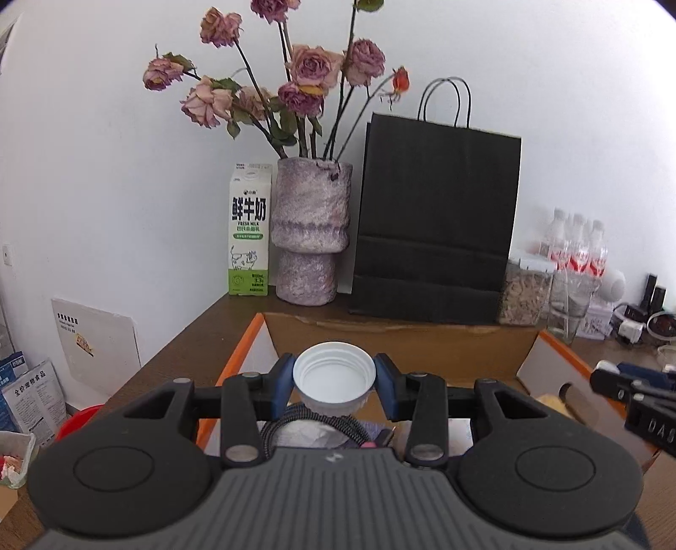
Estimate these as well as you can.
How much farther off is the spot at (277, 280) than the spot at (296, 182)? ~9.0 cm
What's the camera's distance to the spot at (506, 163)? ~42.3 cm
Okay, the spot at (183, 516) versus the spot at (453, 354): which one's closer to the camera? the spot at (183, 516)
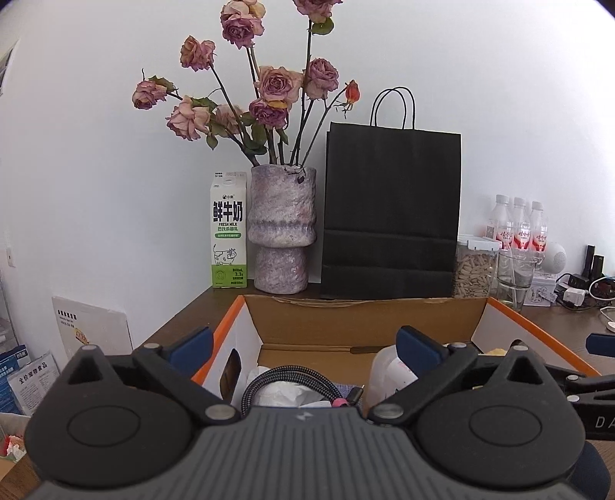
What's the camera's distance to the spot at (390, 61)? ~52.5 cm
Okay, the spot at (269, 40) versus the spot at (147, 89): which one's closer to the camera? the spot at (147, 89)
